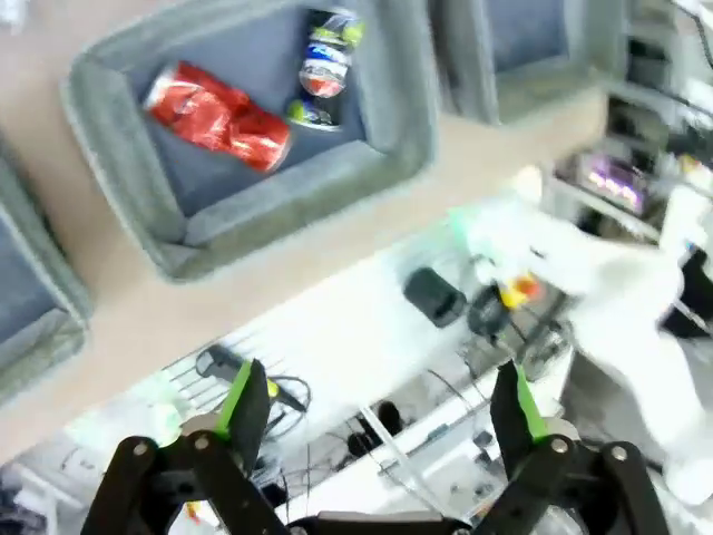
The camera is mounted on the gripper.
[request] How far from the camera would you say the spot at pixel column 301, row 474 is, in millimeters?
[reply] 889
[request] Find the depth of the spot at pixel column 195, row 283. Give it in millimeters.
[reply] 329
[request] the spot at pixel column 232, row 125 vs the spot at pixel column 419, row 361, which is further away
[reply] spot at pixel column 419, row 361
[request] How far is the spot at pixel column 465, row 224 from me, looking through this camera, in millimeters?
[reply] 772
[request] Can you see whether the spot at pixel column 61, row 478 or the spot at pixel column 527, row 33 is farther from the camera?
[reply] spot at pixel column 61, row 478
